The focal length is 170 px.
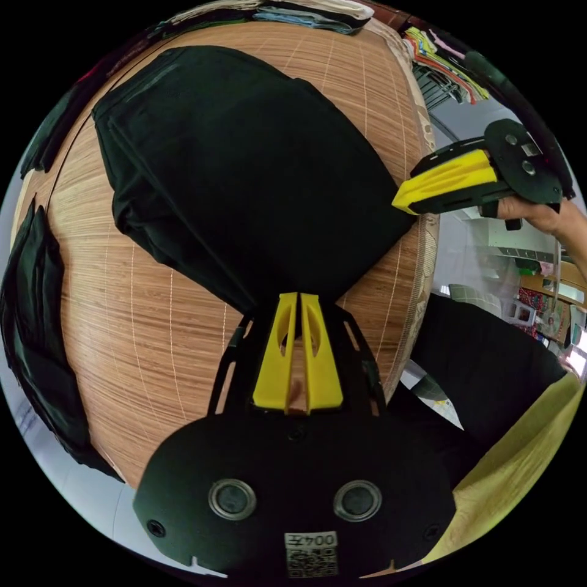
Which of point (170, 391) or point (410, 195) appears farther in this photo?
point (170, 391)

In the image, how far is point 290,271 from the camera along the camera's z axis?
0.549 feet

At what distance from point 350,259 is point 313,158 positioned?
0.377ft

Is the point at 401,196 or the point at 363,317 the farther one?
the point at 363,317

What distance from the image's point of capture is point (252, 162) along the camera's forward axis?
0.442 ft

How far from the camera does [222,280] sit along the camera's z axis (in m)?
0.159

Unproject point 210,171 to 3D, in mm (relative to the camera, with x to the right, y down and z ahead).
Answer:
(-83, -124, 129)

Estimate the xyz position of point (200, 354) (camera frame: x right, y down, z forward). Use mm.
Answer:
(-115, 68, 185)

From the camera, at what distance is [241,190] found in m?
0.140

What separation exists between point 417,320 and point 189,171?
34.5 centimetres

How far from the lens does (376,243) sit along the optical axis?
17.5 centimetres

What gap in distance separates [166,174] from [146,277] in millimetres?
119

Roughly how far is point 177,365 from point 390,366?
0.302m

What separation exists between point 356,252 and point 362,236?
0.019 meters

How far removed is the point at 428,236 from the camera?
0.651ft

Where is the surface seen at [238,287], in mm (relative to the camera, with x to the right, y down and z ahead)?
(-55, -11, 162)

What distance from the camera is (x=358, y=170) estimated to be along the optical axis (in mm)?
153

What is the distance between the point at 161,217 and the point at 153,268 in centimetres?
6.3

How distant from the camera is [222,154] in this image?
0.127 metres

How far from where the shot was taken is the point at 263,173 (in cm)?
14.0

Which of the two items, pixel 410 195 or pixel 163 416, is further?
pixel 163 416
